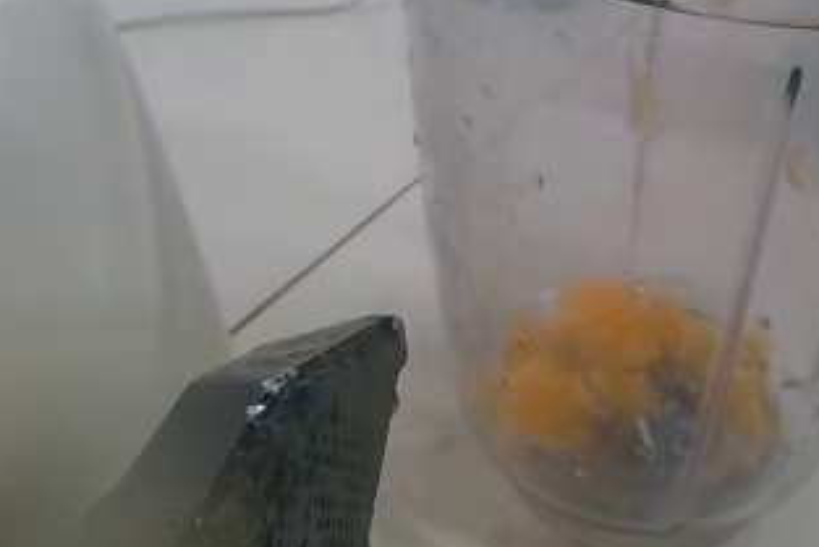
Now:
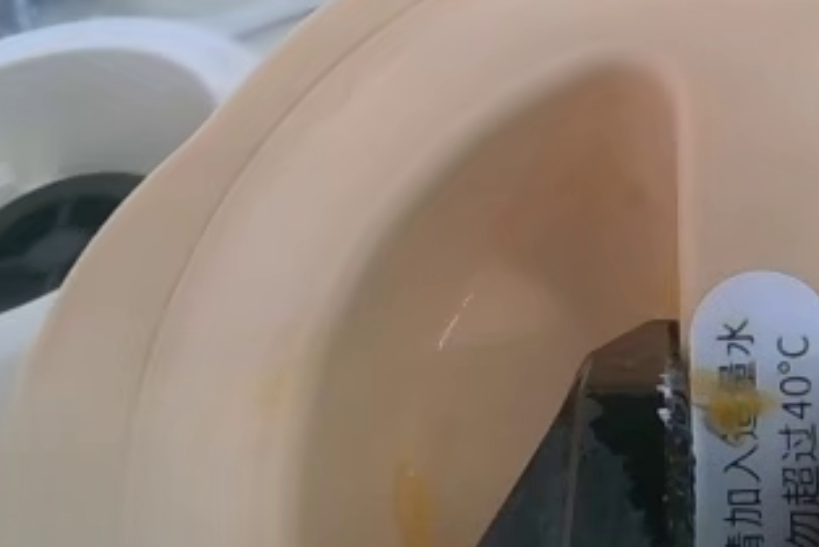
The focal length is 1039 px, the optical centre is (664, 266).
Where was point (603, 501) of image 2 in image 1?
on the gripper
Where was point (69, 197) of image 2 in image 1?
out of view
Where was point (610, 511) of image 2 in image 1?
on the gripper
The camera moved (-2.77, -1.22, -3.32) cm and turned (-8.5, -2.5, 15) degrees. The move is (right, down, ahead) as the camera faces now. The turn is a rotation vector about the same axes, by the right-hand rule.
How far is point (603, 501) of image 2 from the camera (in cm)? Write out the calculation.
Match in image 1: it moves with the camera, so can't triangulate
Estimated depth: about 7.1 cm
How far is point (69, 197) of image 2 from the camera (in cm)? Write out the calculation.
Match in image 1: out of view, so can't triangulate
Estimated depth: about 20.8 cm
